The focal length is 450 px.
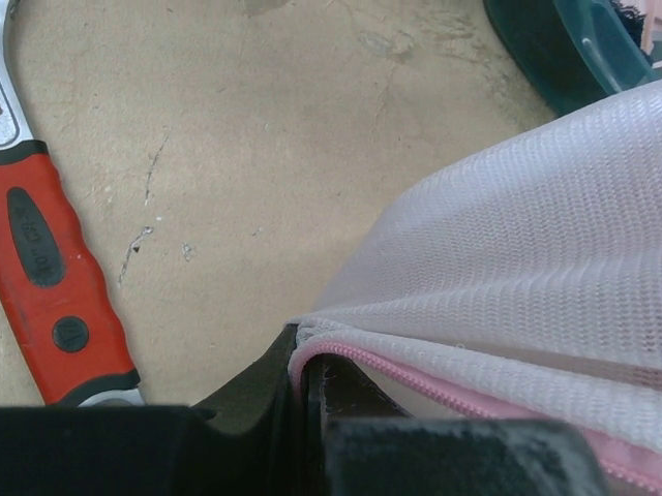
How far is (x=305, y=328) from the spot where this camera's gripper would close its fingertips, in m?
0.013

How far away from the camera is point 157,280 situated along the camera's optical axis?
8.03 inches

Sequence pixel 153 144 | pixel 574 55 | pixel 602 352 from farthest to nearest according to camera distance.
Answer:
pixel 574 55 → pixel 153 144 → pixel 602 352

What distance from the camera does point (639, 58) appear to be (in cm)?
28.2

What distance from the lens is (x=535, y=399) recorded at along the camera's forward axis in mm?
73

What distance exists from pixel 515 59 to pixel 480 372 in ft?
1.132

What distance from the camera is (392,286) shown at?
0.119 metres

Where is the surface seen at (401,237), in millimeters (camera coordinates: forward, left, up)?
(122, -19, 3)

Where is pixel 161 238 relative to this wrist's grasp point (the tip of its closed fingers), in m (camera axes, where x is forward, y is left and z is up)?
(0.060, 0.072, 0.031)

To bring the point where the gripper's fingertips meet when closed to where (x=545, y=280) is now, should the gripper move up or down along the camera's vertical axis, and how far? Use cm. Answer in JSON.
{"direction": "up", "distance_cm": 2.0}

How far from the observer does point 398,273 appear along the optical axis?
118 millimetres

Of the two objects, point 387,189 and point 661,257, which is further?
point 387,189

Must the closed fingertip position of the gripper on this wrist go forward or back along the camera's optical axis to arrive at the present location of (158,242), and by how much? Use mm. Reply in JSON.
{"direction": "forward", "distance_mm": 59}

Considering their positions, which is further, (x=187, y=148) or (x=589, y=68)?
(x=589, y=68)

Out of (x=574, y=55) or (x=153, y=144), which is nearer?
(x=153, y=144)

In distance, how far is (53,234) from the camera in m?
0.174

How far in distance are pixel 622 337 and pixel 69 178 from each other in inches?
8.16

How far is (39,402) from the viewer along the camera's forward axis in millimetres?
175

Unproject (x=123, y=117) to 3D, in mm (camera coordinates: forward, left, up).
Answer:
(208, 97, 61)

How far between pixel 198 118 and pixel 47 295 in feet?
0.357

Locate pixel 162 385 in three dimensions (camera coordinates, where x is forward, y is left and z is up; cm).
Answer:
(19.8, 7.5, -6.2)

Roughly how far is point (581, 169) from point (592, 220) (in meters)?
0.013

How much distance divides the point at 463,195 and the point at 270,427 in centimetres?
7.5

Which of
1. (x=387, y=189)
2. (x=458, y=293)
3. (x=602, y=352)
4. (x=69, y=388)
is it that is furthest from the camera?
(x=387, y=189)

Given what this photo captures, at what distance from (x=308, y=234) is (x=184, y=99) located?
0.093m

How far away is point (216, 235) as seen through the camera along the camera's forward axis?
0.220m

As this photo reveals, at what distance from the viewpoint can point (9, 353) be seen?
0.173m
